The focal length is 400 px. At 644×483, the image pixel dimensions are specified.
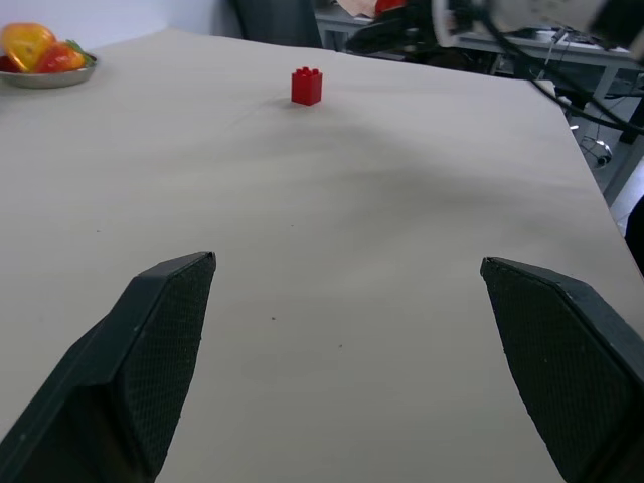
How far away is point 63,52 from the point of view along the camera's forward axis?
547 millimetres

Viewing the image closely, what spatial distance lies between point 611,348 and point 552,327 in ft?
0.039

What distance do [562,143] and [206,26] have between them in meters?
0.806

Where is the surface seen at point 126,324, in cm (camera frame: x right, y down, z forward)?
(-3.2, 1.3, 6.4)

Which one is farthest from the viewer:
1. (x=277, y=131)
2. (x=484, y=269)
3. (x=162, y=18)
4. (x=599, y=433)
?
(x=162, y=18)

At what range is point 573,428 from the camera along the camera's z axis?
0.067 m

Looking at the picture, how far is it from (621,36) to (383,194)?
222 millimetres

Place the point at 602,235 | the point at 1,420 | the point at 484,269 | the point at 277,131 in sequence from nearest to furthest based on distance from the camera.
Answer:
the point at 484,269, the point at 1,420, the point at 602,235, the point at 277,131

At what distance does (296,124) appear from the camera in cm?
47.7

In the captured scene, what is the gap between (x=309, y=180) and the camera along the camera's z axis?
1.199ft

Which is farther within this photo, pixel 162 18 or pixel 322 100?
pixel 162 18

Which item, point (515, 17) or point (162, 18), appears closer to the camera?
point (515, 17)

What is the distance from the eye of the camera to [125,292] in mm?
72

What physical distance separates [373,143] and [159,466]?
404mm

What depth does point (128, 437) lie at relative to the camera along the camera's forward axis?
6.1 centimetres

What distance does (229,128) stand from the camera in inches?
18.23

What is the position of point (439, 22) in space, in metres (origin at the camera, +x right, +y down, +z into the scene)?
(0.107, -0.201, 0.357)

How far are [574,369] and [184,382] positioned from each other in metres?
0.072

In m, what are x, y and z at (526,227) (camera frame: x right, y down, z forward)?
(0.167, -0.012, 0.322)

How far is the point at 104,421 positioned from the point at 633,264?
35.2 centimetres

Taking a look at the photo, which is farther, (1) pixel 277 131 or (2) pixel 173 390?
(1) pixel 277 131

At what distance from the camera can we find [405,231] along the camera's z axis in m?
0.305

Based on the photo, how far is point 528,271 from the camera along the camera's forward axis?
0.084m
